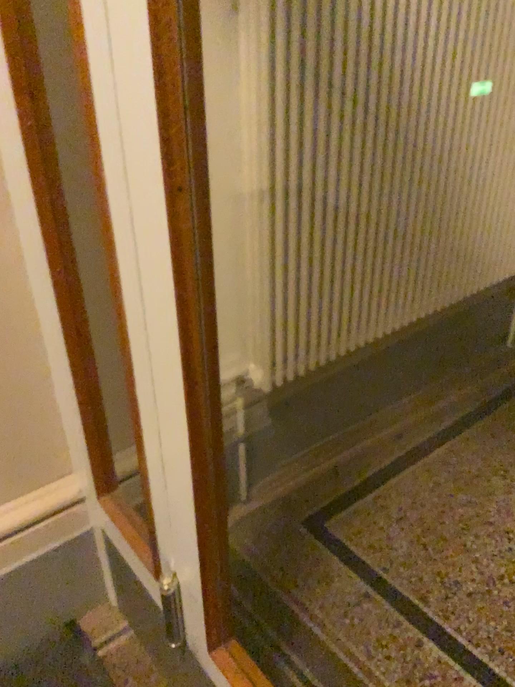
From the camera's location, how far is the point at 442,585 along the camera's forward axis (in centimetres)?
163

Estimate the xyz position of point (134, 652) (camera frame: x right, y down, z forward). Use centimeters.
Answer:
(-31, 80, 147)

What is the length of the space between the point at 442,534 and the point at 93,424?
115 cm

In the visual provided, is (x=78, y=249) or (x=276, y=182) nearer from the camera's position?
(x=78, y=249)

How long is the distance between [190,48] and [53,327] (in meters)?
0.75

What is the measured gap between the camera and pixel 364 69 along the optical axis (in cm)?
151

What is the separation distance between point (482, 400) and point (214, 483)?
1.86 meters

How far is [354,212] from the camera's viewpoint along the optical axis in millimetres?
1703

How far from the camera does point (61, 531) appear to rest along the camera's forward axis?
4.58 feet

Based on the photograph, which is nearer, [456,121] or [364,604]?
[364,604]

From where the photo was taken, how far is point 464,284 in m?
2.28

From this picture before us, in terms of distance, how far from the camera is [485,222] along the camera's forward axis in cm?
221

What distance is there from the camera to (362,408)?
2.27 m

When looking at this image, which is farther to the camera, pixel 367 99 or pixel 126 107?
pixel 367 99

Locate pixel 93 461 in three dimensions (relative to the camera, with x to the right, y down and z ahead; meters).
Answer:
(-0.37, 0.28, 1.30)

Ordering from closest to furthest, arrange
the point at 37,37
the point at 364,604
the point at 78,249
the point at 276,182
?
1. the point at 37,37
2. the point at 78,249
3. the point at 276,182
4. the point at 364,604

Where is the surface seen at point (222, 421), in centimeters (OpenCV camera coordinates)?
(-11, 27, 182)

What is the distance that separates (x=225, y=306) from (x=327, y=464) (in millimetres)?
763

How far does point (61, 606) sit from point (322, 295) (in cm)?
111

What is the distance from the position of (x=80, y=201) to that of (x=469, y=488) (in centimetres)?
155

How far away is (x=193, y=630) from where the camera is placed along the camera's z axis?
3.65ft

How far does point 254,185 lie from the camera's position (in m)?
1.47

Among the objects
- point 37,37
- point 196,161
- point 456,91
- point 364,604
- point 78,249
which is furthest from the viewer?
point 456,91
